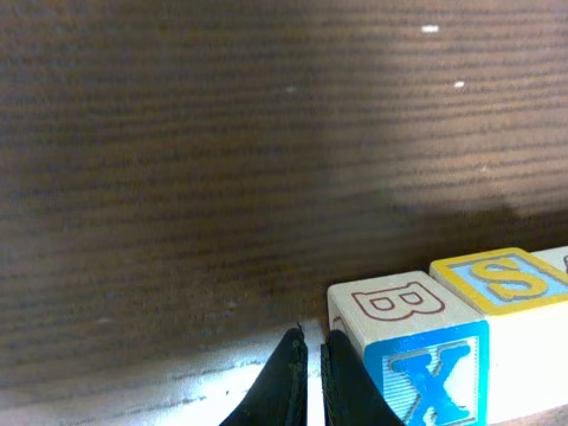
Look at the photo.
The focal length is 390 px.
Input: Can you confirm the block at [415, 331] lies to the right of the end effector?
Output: yes
